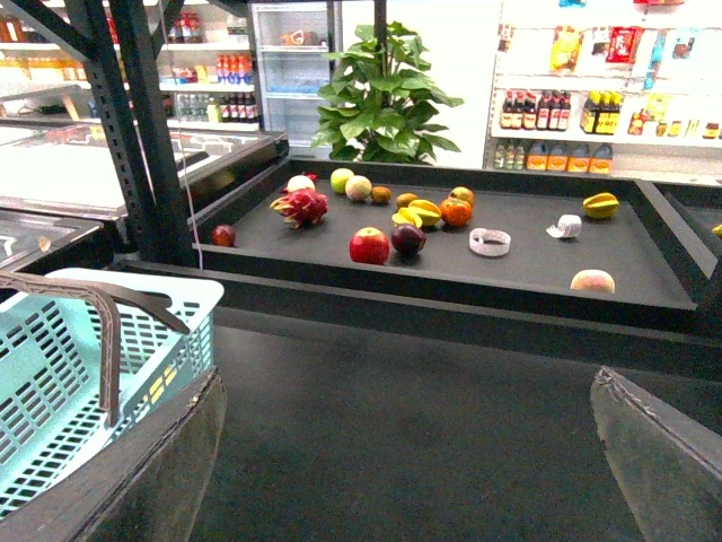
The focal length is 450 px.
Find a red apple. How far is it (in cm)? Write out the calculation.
Location: (369, 243)
Edge pixels: (350, 245), (388, 245)
Span in the image = 388 - 350 = 38 px
Actual span ≈ 8.9 cm
Distance = focal length · actual span / span in the image = 450 · 8.9 / 38 = 105.4 cm
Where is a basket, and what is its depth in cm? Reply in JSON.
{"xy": [53, 422], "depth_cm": 5.7}
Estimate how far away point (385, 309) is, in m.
0.803
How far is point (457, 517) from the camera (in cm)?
53.0
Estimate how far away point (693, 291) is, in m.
0.888
